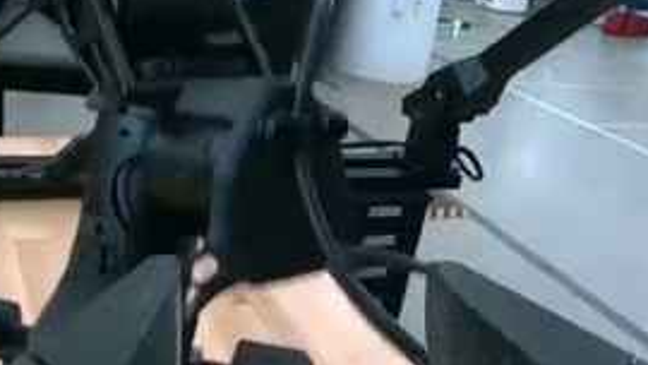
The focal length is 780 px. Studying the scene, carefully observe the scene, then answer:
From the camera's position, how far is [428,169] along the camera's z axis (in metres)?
0.895

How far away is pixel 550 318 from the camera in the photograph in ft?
0.292

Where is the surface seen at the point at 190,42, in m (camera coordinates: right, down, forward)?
(-0.051, -0.053, 0.290)

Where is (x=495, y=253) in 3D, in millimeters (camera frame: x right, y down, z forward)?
(537, 223, 2569)

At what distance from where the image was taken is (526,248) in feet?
8.575

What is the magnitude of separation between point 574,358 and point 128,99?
8.78 inches

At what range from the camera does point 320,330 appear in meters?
0.628

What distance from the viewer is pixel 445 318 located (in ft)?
0.327

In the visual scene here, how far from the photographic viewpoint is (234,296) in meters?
0.647

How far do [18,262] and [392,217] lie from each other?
1.329 ft

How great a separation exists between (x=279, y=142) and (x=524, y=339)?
17.7 centimetres

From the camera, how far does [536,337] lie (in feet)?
0.274

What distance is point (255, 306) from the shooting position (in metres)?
0.642

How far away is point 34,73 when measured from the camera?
3.259 feet

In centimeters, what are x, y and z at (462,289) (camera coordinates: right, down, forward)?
(1.6, 1.3, 9.8)
